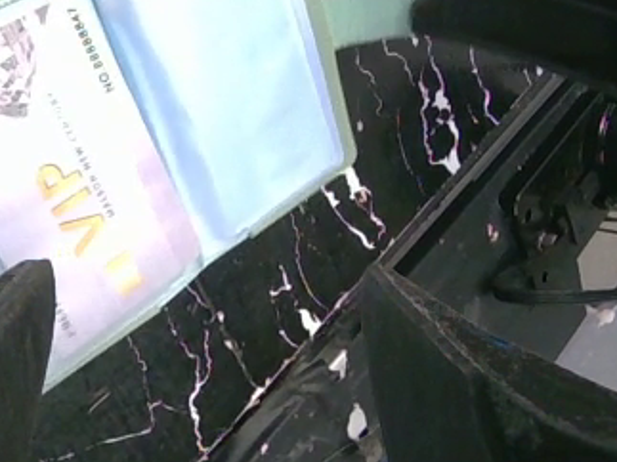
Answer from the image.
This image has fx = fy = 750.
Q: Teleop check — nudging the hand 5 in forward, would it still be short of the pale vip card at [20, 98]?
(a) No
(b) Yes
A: (a)
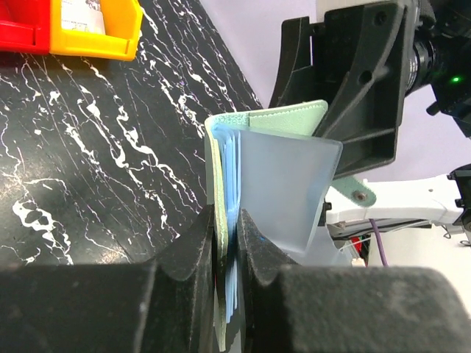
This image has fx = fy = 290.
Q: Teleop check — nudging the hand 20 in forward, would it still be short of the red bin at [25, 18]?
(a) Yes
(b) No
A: (b)
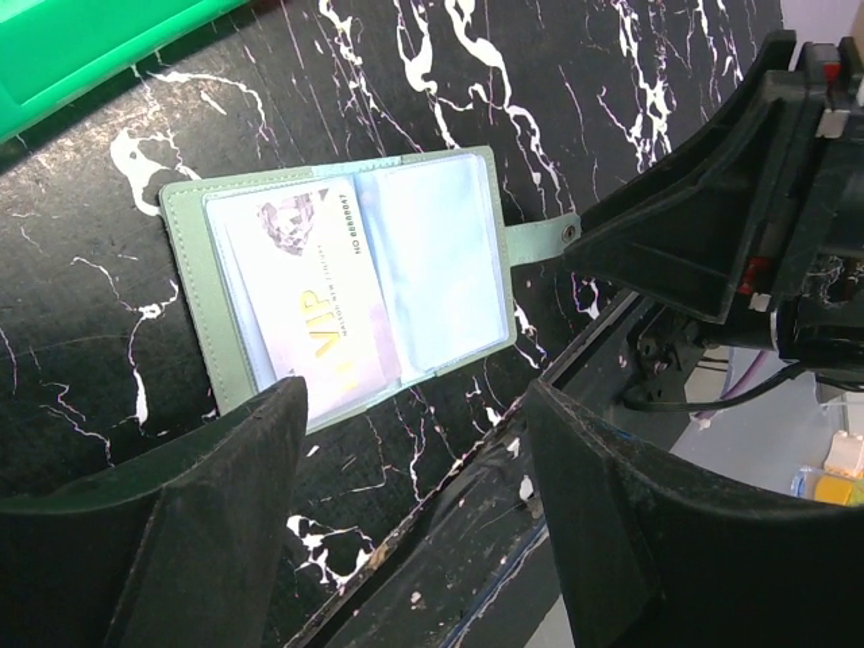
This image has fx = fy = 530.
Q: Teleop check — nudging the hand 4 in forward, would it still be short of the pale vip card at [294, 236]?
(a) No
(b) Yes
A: (a)
